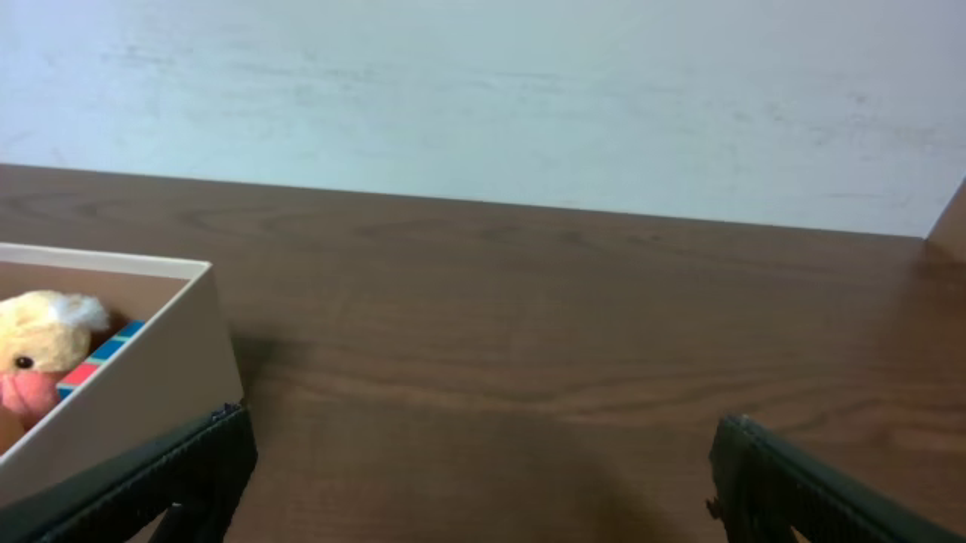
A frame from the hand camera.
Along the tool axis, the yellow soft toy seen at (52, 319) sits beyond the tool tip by 14 centimeters.
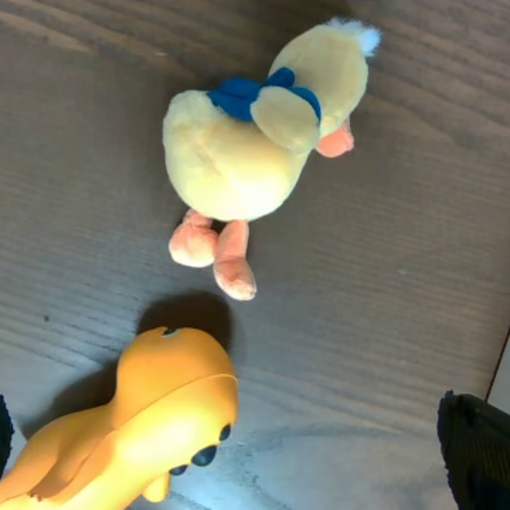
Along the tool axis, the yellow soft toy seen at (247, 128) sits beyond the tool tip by 14 centimeters.
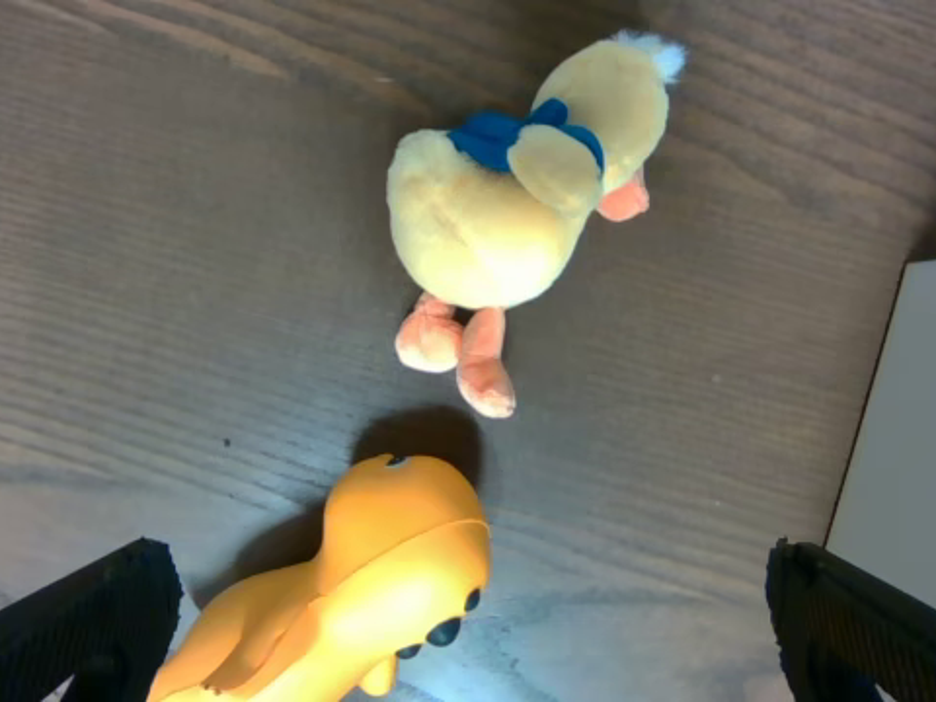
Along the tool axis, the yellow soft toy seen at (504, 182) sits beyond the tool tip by 14 centimeters.
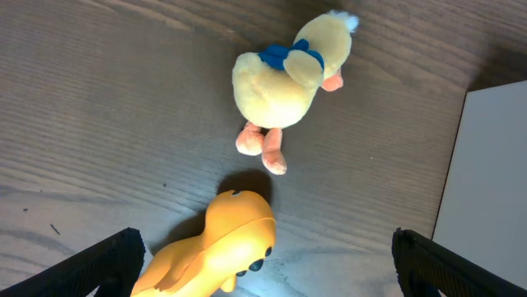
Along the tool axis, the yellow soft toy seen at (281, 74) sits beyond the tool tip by 14 centimeters.
